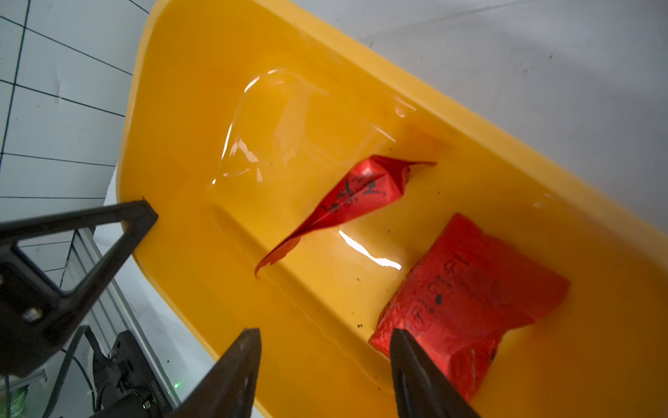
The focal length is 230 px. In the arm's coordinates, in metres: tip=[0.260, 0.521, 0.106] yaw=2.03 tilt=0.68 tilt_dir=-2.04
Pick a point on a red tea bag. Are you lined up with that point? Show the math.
Red tea bag: pixel (474, 291)
Where the gripper would land if lowered straight down: (376, 294)
Gap right in the picture ≈ 0.057 m
Gap up in the picture ≈ 0.015 m
Picture right, in the arm's axes = (cos(yaw), sin(yaw)) = (cos(2.03), sin(2.03)) = (-0.443, 0.896)
Picture up, in the arm's axes = (-sin(yaw), cos(yaw)) = (-0.896, -0.443)
Move = gap right · picture right + gap up · picture up = 0.057 · (-0.443, 0.896) + 0.015 · (-0.896, -0.443) = (-0.039, 0.044) m
Target = tip + move = (0.260, 0.521) + (-0.039, 0.044) = (0.221, 0.565) m
Distance to move = √((-0.039)² + 0.044²) = 0.059 m
Lined up (within 0.02 m)? 0.059 ≥ 0.02, so no
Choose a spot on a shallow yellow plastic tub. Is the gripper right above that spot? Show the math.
Shallow yellow plastic tub: pixel (263, 102)
Where the gripper would land if lowered straight down: (376, 294)
Gap right in the picture ≈ -0.073 m
Gap up in the picture ≈ 0.129 m
Picture right, in the arm's axes = (cos(yaw), sin(yaw)) = (cos(2.03), sin(2.03)) = (-0.443, 0.896)
Picture up, in the arm's axes = (-sin(yaw), cos(yaw)) = (-0.896, -0.443)
Move = gap right · picture right + gap up · picture up = -0.073 · (-0.443, 0.896) + 0.129 · (-0.896, -0.443) = (-0.083, -0.123) m
Target = tip + move = (0.260, 0.521) + (-0.083, -0.123) = (0.177, 0.398) m
Distance to move = √((-0.083)² + (-0.123)²) = 0.148 m
Lined up (within 0.02 m)? 0.148 ≥ 0.02, so no
